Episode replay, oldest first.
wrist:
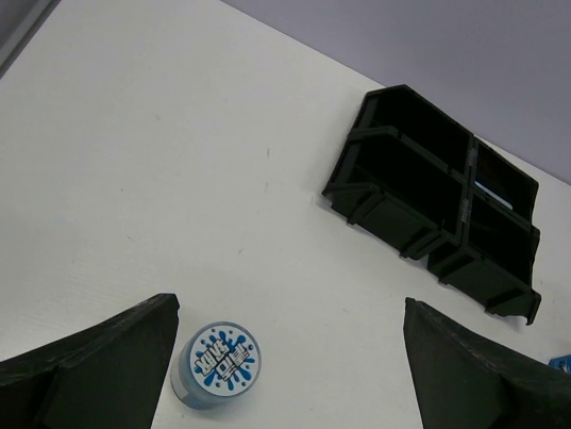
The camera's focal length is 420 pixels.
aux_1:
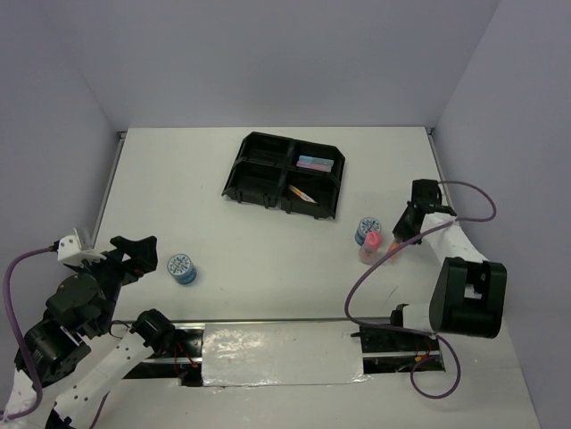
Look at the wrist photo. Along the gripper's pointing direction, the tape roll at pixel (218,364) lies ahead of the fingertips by 0.067m.
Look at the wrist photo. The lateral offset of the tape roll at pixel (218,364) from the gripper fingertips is 0.065m to the left.
